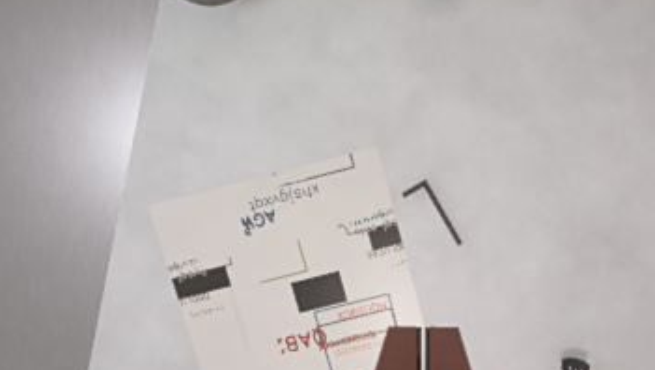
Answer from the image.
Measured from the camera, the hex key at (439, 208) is 385 mm away.
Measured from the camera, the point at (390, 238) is 400 mm away.
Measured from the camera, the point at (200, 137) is 426 mm away.
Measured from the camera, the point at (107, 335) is 460 mm away.
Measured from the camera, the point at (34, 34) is 1196 mm away.
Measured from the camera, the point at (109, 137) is 1184 mm away.
